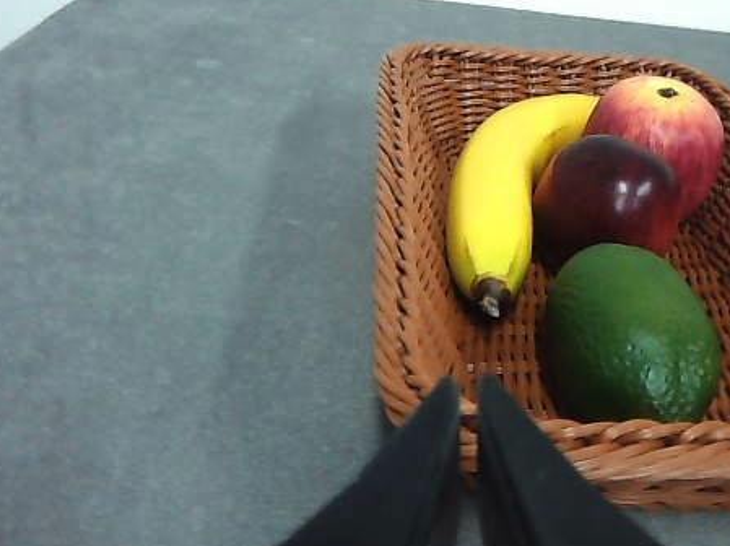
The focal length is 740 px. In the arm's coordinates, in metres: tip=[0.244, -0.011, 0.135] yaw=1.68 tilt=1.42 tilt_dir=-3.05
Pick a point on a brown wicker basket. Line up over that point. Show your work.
Brown wicker basket: pixel (426, 368)
Spot straight below the gripper: below the picture
Error right in the picture ≈ -0.007 m
Error up in the picture ≈ 0.069 m
Picture right, in the arm's axes = (cos(yaw), sin(yaw)) = (cos(1.68), sin(1.68)) = (-0.109, 0.994)
Picture up, in the arm's axes = (-sin(yaw), cos(yaw)) = (-0.994, -0.109)
Move = error right * picture right + error up * picture up = -0.007 * (-0.109, 0.994) + 0.069 * (-0.994, -0.109) = (-0.068, -0.014) m
New position = tip + move = (0.244, -0.011) + (-0.068, -0.014) = (0.176, -0.025) m
Distance to move = sqrt((-0.068)^2 + (-0.014)^2) = 0.069 m
Already lined up (within 0.02 m)? 0.069 >= 0.02, so no
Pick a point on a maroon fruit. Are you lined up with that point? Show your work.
Maroon fruit: pixel (607, 195)
Spot straight below the gripper: below the picture
Error right in the picture ≈ 0.061 m
Error up in the picture ≈ 0.171 m
Picture right, in the arm's axes = (cos(yaw), sin(yaw)) = (cos(1.68), sin(1.68)) = (-0.109, 0.994)
Picture up, in the arm's axes = (-sin(yaw), cos(yaw)) = (-0.994, -0.109)
Move = error right * picture right + error up * picture up = 0.061 * (-0.109, 0.994) + 0.171 * (-0.994, -0.109) = (-0.177, 0.042) m
New position = tip + move = (0.244, -0.011) + (-0.177, 0.042) = (0.067, 0.031) m
Distance to move = sqrt((-0.177)^2 + 0.042^2) = 0.182 m
Lined up (within 0.02 m)? 0.182 >= 0.02, so no
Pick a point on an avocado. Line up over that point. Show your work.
Avocado: pixel (634, 335)
Spot straight below the gripper: below the picture
Error right in the picture ≈ 0.060 m
Error up in the picture ≈ 0.098 m
Picture right, in the arm's axes = (cos(yaw), sin(yaw)) = (cos(1.68), sin(1.68)) = (-0.109, 0.994)
Picture up, in the arm's axes = (-sin(yaw), cos(yaw)) = (-0.994, -0.109)
Move = error right * picture right + error up * picture up = 0.060 * (-0.109, 0.994) + 0.098 * (-0.994, -0.109) = (-0.104, 0.049) m
New position = tip + move = (0.244, -0.011) + (-0.104, 0.049) = (0.140, 0.038) m
Distance to move = sqrt((-0.104)^2 + 0.049^2) = 0.115 m
Already lined up (within 0.02 m)? 0.115 >= 0.02, so no
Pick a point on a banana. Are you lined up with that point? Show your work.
Banana: pixel (498, 192)
Spot straight below the gripper: below the picture
Error right in the picture ≈ 0.018 m
Error up in the picture ≈ 0.184 m
Picture right, in the arm's axes = (cos(yaw), sin(yaw)) = (cos(1.68), sin(1.68)) = (-0.109, 0.994)
Picture up, in the arm's axes = (-sin(yaw), cos(yaw)) = (-0.994, -0.109)
Move = error right * picture right + error up * picture up = 0.018 * (-0.109, 0.994) + 0.184 * (-0.994, -0.109) = (-0.185, -0.002) m
New position = tip + move = (0.244, -0.011) + (-0.185, -0.002) = (0.059, -0.013) m
Distance to move = sqrt((-0.185)^2 + (-0.002)^2) = 0.185 m
Lined up (within 0.02 m)? 0.185 >= 0.02, so no
